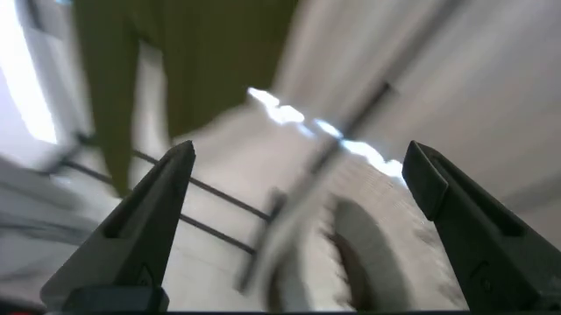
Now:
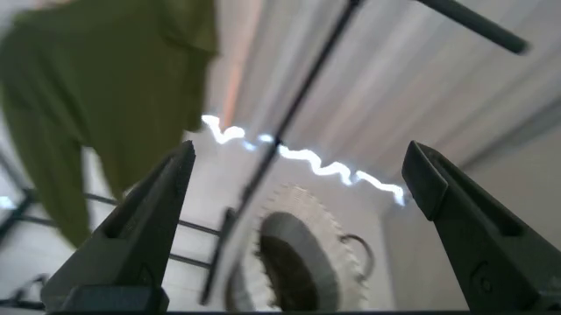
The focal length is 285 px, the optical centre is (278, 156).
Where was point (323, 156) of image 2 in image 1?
[385, 153]
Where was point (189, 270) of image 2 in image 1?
[230, 251]
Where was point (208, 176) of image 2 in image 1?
[259, 154]
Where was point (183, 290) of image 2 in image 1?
[220, 270]
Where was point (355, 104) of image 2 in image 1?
[439, 93]
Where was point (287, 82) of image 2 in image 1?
[364, 59]
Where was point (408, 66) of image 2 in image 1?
[520, 46]
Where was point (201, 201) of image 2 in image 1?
[249, 179]
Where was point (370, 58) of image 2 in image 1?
[472, 34]
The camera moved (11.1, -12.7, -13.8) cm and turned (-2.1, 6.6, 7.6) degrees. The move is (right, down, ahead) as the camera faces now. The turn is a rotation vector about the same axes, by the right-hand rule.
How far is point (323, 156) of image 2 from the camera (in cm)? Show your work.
In image 1: (385, 153)
Lens distortion: small
Without the rotation = (385, 153) rotated by (2.1, -6.6, -7.6) degrees = (347, 131)
Disparity in y = 131 − 156 = -25 px
Pixels from centre = 131 − 156 = -25 px
Depth = (focal length × move down − pixels from centre × move ahead) / disparity = (285 × (-12.7) − (-25) × (-13.8)) / (-25) = (-3619.5 − 345) / (-25) = -3964.5 / (-25) = 158.6 cm
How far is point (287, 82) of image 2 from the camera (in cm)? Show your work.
In image 1: (364, 59)
Lens distortion: small
Without the rotation = (364, 59) rotated by (2.1, -6.6, -7.6) degrees = (316, 41)
Disparity in y = 41 − 82 = -41 px
Pixels from centre = 41 − 156 = -115 px
Depth = (focal length × move down − pixels from centre × move ahead) / disparity = (285 × (-12.7) − (-115) × (-13.8)) / (-41) = (-3619.5 − 1587) / (-41) = -5206.5 / (-41) = 127.0 cm
